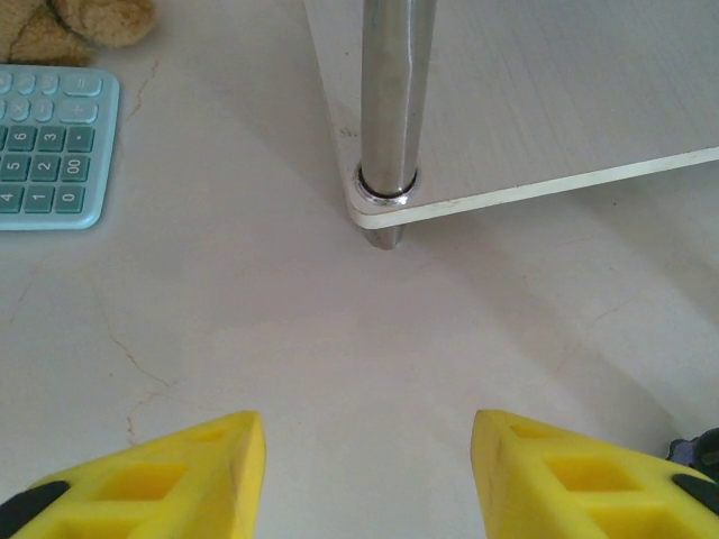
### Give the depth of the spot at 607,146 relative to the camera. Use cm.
Its depth is about 21 centimetres.

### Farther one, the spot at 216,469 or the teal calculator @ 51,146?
The teal calculator @ 51,146 is further.

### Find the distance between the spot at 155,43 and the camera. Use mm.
321 millimetres from the camera.

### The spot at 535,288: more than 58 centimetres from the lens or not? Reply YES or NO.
NO

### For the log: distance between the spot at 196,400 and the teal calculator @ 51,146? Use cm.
roughly 18 centimetres

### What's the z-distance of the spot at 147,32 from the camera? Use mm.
Maybe 308 millimetres.

